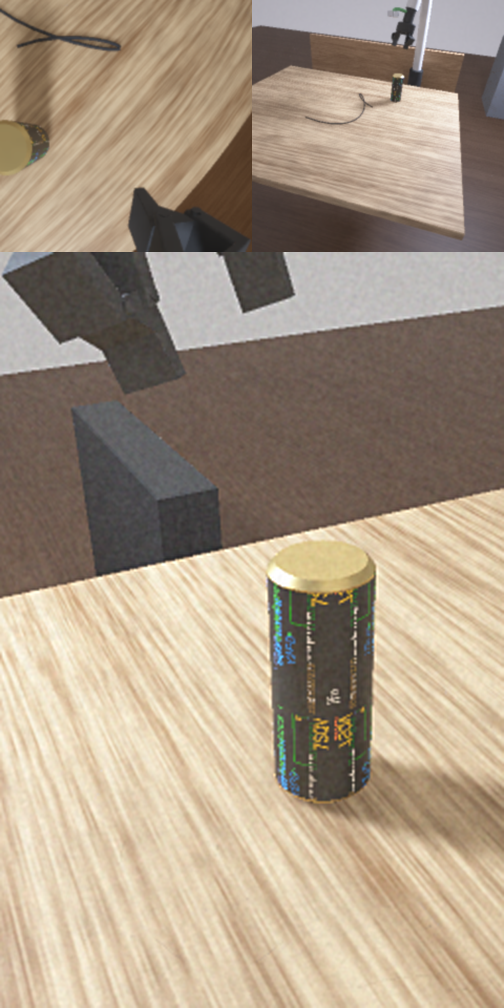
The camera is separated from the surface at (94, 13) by 14.7 inches.
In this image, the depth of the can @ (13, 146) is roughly 8.7 inches.
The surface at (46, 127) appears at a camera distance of 14.1 inches.
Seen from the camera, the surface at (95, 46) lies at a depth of 14.4 inches.
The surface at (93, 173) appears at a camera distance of 14.4 inches.
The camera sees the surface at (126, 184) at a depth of 14.7 inches.
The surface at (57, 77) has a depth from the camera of 14.2 inches.
